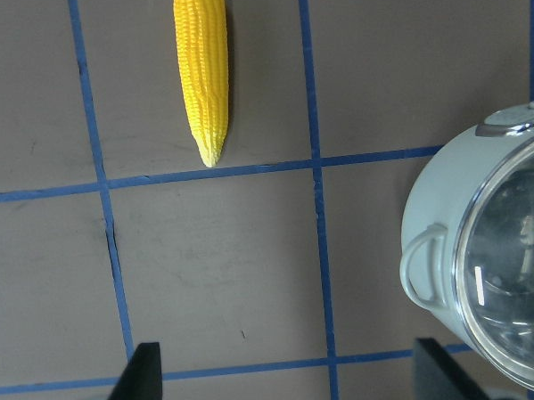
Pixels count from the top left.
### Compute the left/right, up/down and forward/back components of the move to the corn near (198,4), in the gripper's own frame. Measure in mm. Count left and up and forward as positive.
[+62, +218, +251]

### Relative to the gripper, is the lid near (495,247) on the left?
No

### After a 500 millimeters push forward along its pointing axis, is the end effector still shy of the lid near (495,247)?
No

